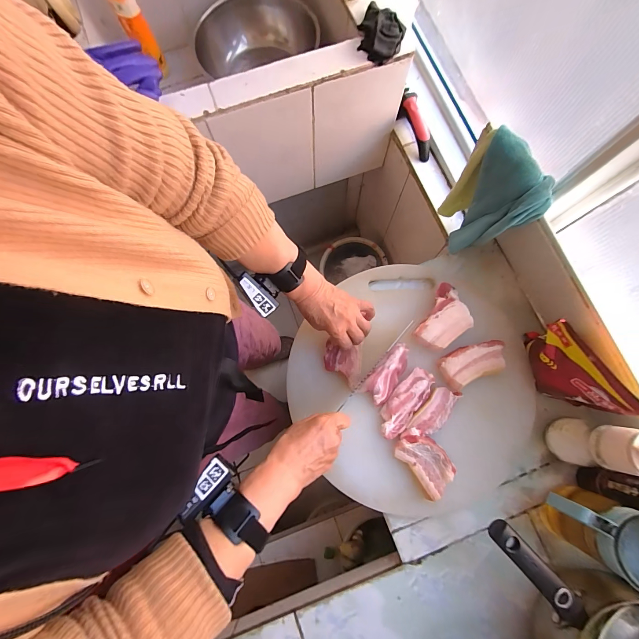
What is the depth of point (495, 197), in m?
0.484
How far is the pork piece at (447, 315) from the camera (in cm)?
53.0
